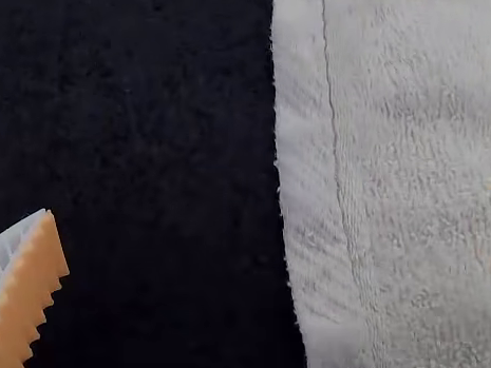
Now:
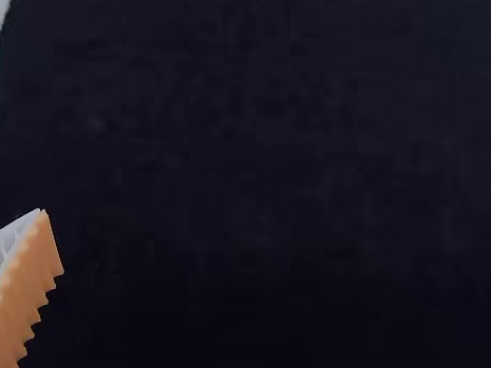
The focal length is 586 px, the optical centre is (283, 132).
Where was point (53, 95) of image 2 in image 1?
out of view
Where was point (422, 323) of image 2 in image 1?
out of view
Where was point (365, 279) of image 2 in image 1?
out of view
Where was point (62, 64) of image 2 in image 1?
out of view
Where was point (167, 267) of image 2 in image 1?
out of view
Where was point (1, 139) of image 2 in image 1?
out of view
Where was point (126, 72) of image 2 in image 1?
out of view
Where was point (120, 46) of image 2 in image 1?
out of view
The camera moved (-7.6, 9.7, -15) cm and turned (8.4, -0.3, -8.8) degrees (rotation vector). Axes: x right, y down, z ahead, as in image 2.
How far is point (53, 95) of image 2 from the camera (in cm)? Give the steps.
In image 1: out of view, so can't triangulate
Depth ≈ 22.2 cm
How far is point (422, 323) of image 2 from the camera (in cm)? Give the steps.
In image 1: out of view, so can't triangulate
Depth ≈ 19.5 cm
